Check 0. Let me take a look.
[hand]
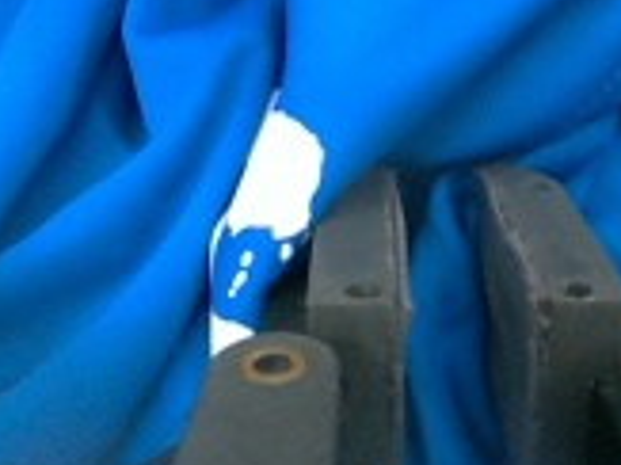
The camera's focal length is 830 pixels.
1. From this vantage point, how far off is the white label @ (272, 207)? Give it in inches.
4 inches.
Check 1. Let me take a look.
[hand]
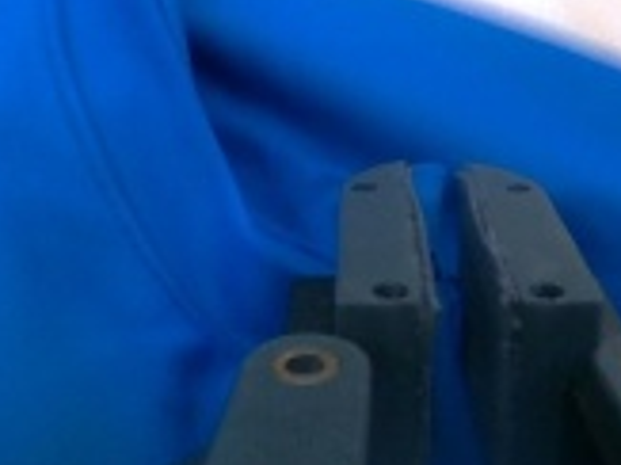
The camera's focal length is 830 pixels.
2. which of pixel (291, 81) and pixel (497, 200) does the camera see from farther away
Pixel (291, 81).
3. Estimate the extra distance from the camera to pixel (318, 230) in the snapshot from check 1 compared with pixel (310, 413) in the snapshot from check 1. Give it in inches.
2 inches.
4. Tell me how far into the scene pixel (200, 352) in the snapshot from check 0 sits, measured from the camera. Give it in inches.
4 inches.
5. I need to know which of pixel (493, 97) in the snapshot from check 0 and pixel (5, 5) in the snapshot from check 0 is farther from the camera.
Pixel (5, 5) in the snapshot from check 0.
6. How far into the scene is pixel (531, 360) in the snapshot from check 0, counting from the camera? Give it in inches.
3 inches.
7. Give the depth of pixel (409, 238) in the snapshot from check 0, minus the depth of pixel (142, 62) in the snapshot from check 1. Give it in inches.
-1 inch.
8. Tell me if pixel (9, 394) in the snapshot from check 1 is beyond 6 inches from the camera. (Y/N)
N.
